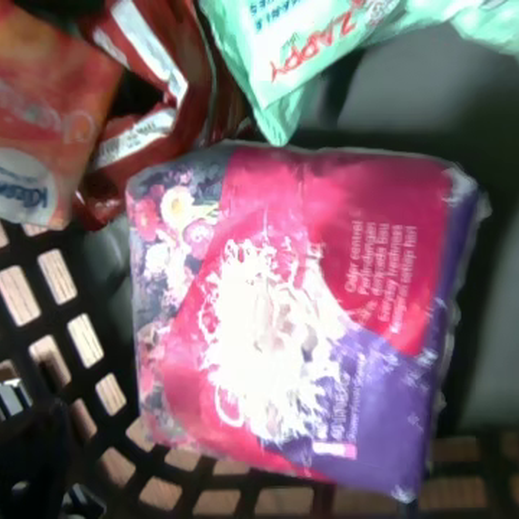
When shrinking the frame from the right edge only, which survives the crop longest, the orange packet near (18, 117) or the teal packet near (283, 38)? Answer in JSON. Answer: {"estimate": "the orange packet"}
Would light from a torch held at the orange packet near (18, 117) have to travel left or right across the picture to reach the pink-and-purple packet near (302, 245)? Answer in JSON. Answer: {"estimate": "right"}
